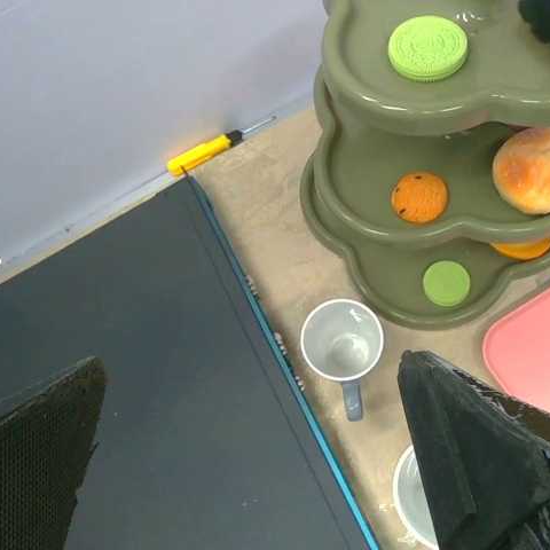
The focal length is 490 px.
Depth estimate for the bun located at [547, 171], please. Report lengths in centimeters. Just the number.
33.2
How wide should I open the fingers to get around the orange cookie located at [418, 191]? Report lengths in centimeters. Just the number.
4.1
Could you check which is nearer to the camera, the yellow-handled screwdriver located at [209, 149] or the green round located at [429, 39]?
green round
